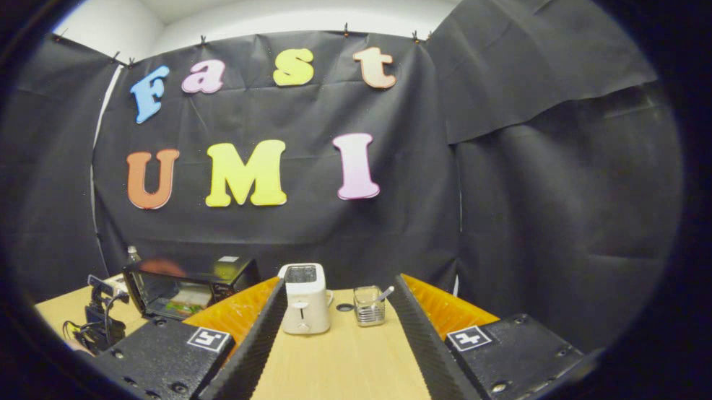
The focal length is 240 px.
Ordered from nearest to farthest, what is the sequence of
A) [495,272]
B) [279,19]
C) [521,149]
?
1. [521,149]
2. [495,272]
3. [279,19]

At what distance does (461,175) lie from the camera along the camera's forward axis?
0.912m

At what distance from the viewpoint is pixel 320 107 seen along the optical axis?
2.963 feet

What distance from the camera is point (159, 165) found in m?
0.734

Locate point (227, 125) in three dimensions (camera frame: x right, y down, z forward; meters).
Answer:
(-0.551, -0.365, 0.840)

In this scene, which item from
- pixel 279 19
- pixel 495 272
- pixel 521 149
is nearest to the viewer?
pixel 521 149

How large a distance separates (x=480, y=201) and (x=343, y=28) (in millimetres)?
1173

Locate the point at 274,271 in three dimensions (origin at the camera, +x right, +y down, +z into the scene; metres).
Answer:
(-0.326, 0.337, 0.872)

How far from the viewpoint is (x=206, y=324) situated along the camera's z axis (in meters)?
0.072

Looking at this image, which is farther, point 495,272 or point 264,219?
point 264,219

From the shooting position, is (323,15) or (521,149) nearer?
(521,149)

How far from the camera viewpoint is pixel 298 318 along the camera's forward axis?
18.98 inches

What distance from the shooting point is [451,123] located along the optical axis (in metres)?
0.904

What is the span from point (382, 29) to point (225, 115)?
3.257 ft

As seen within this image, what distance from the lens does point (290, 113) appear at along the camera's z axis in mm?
889

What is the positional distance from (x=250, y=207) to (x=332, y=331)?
2.015 ft

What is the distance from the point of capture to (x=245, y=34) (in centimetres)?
82.9

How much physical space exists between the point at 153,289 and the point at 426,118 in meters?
1.255

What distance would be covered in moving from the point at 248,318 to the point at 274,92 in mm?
1032

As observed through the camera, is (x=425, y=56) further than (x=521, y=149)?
Yes

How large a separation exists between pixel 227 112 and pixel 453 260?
1267 mm

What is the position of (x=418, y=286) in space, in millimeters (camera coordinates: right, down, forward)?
(38, 59, 127)

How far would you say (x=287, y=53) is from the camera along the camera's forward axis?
86.7 cm
